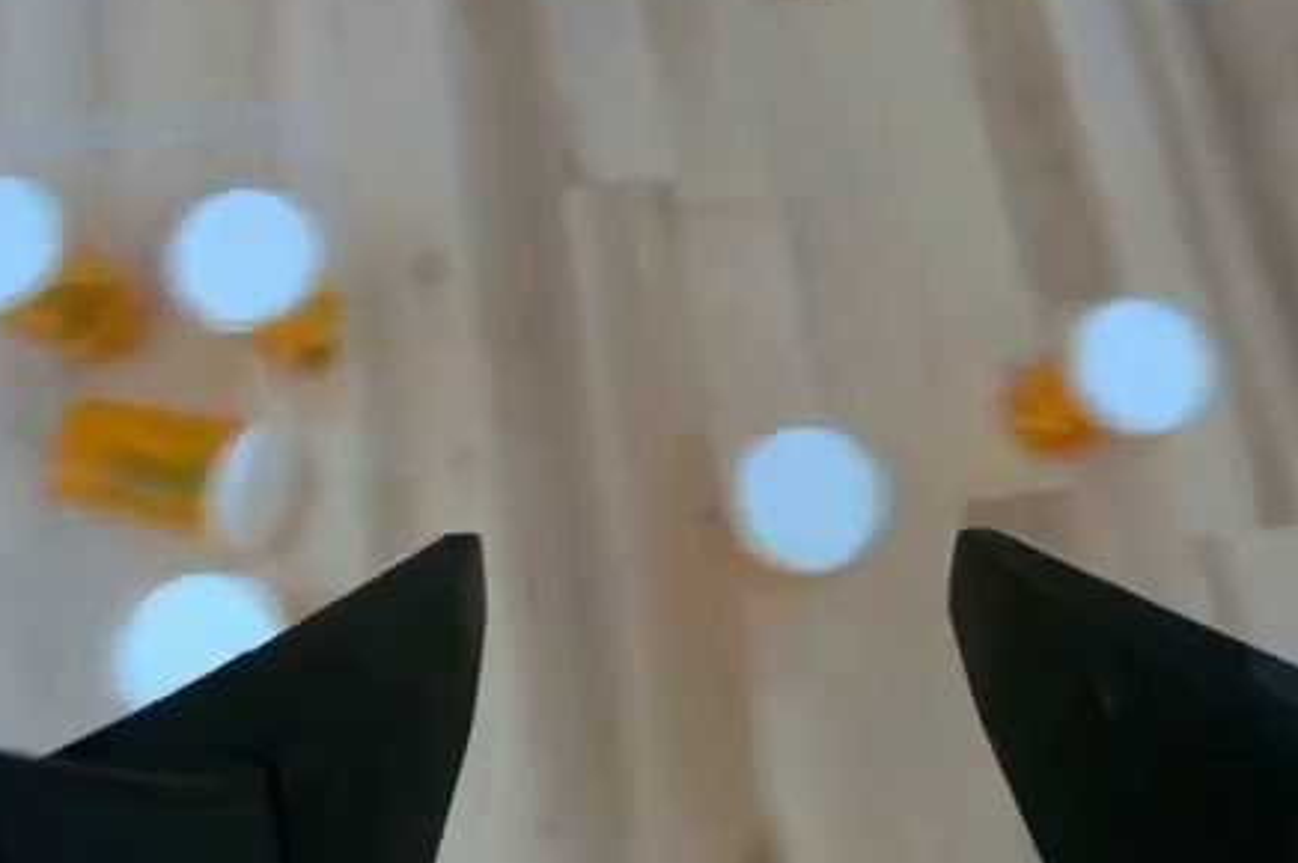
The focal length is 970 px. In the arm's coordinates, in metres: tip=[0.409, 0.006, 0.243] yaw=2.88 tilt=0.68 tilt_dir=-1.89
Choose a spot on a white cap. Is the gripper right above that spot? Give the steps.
White cap: pixel (248, 254)
Spot straight below the gripper: (640, 687)
Error right in the image ≈ -0.125 m
Error up in the image ≈ 0.126 m
Image right, in the arm's axes = (cos(yaw), sin(yaw)) = (cos(2.88), sin(2.88)) = (-0.966, 0.259)
Image up, in the arm's axes = (-sin(yaw), cos(yaw)) = (-0.259, -0.966)
Move = error right × image right + error up × image up = -0.125 × (-0.966, 0.259) + 0.126 × (-0.259, -0.966) = (0.088, -0.154) m
New position = tip + move = (0.409, 0.006) + (0.088, -0.154) = (0.497, -0.148) m
Length of the move = √(0.088² + (-0.154)²) = 0.177 m
Lined up (within 0.02 m)? 0.177 ≥ 0.02, so no
